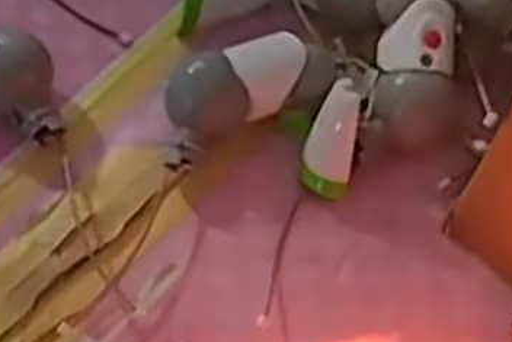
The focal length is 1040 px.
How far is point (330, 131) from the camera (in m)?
0.428
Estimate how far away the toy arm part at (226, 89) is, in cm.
44.2
